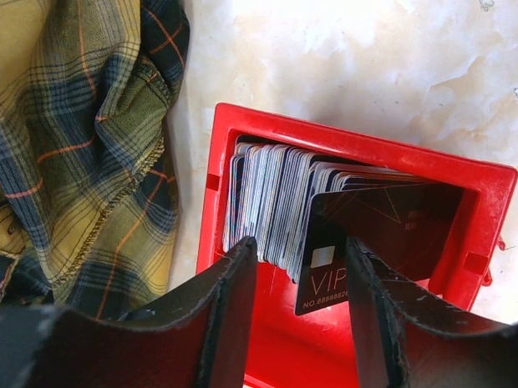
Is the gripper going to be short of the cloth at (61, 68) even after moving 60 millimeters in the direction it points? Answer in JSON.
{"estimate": true}

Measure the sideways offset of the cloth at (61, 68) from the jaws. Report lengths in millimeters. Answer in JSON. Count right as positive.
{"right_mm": -131}

